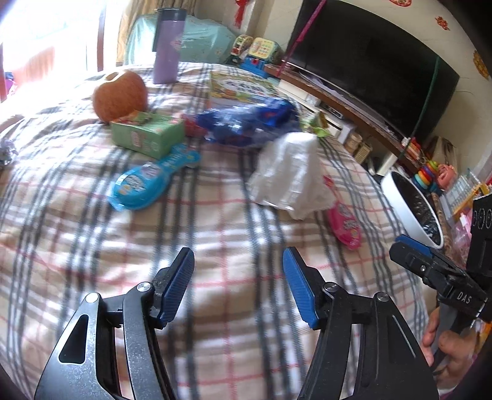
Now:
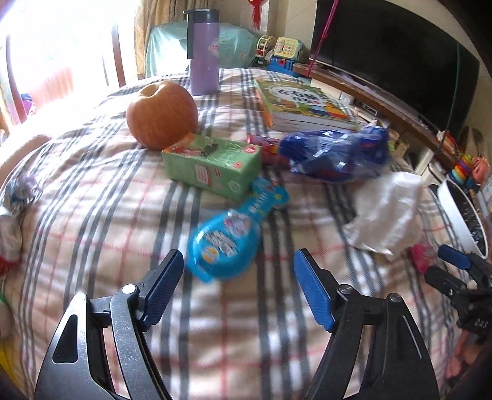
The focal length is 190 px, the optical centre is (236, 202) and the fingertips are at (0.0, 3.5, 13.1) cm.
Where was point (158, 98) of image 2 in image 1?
[116, 83]
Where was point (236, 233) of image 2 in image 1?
[146, 177]
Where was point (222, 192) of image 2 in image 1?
[149, 153]
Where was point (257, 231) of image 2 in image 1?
[165, 178]
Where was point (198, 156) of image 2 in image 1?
[134, 125]
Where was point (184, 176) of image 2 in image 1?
[124, 141]
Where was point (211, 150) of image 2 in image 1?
[146, 122]
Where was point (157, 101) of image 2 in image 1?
[115, 85]
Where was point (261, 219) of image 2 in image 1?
[172, 171]
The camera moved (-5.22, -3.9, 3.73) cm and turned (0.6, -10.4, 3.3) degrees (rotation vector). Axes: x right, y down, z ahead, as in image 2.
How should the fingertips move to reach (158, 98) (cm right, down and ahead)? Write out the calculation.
Match in image 1: (116, 83)
Lens distortion: too large to triangulate
Depth ~ 17.9 cm
Right of the camera ~ -8.8 cm
Down from the camera ~ -11.8 cm
Offset = (right, down, depth) - fingertips = (-8.8, -11.8, 17.9) - (0.0, 3.5, 13.1) = (-8.8, -15.3, 4.8) cm
Between the fingers? no
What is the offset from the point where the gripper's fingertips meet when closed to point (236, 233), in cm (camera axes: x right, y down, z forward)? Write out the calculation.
Match in image 1: (146, 177)
Lens distortion: too large to triangulate
Depth ~ 13.2 cm
Right of the camera = (x - centre x) * depth / focal length = (236 - 236) * 13.2 / 190 = 0.0 cm
Down from the camera = (y - centre y) * depth / focal length = (233 - 202) * 13.2 / 190 = 2.2 cm
Offset = (right, down, depth) - fingertips = (0.0, 2.2, 13.2) - (0.0, 3.5, 13.1) = (0.0, -1.3, 0.1) cm
Between the fingers? maybe
